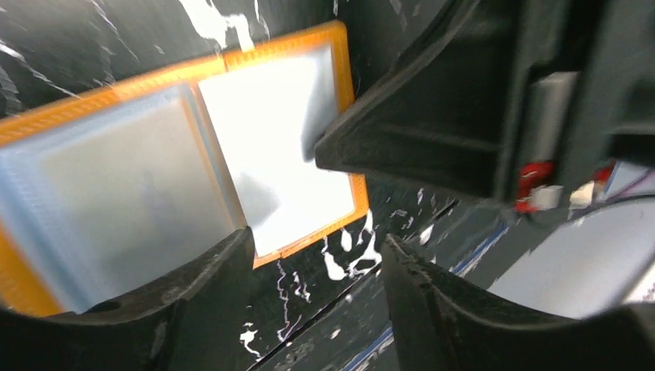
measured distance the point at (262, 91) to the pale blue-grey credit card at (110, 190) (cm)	7
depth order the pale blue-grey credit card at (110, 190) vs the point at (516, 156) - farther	pale blue-grey credit card at (110, 190)
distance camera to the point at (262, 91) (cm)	16
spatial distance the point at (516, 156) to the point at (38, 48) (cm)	16
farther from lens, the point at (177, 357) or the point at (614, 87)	point at (614, 87)
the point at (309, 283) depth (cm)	22
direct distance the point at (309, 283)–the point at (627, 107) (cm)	17
